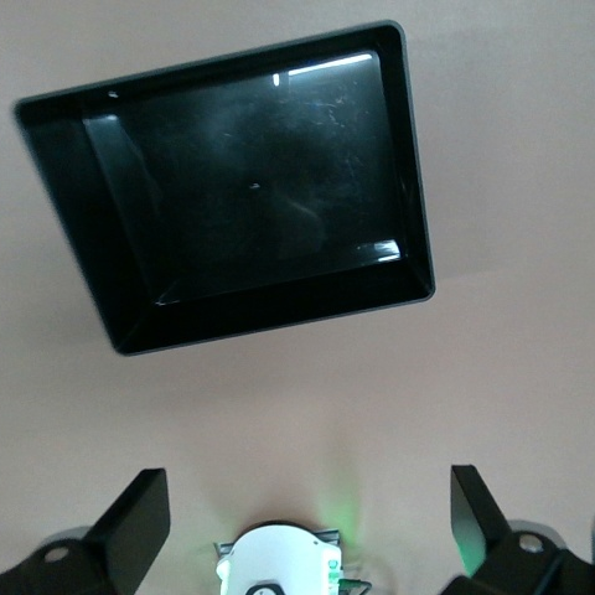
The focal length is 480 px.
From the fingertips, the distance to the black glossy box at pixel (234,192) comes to sixteen inches.
